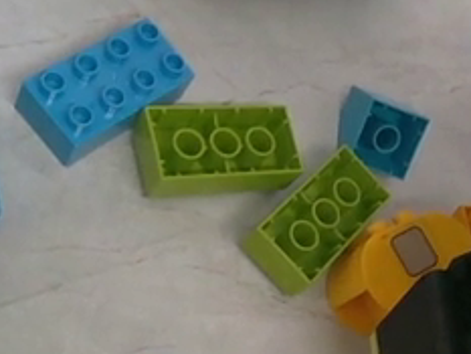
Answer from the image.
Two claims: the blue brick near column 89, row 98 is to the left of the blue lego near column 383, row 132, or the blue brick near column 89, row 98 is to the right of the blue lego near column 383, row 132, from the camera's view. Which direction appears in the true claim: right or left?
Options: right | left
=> left
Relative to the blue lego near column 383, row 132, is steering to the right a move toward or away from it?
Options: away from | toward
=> toward
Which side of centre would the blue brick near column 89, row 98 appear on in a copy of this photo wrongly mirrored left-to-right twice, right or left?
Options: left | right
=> left
